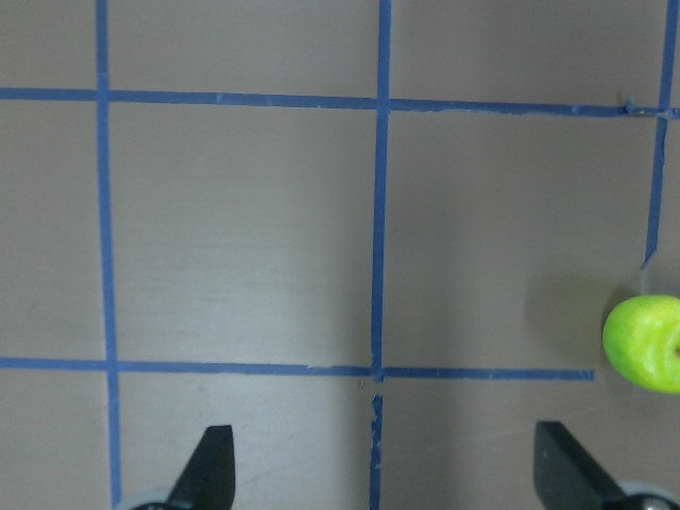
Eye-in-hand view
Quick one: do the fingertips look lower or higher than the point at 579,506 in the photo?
higher

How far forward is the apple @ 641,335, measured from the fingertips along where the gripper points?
about 23.1 centimeters

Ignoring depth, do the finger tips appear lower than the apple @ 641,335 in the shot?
yes

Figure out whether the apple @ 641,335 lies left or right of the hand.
right

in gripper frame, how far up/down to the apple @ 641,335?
down 3.1 centimeters

